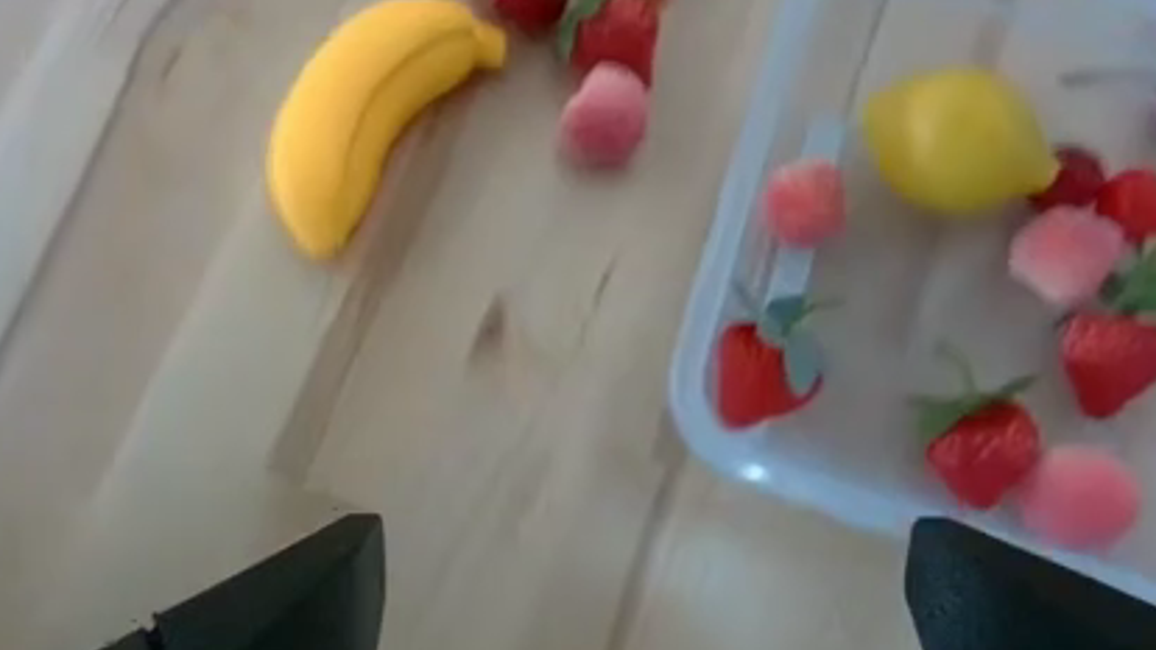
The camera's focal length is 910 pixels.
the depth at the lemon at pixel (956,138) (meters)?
0.270 m

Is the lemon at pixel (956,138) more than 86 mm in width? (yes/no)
No

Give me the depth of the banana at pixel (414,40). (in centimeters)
28.0 cm

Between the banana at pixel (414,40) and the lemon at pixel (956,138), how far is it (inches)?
6.6 in

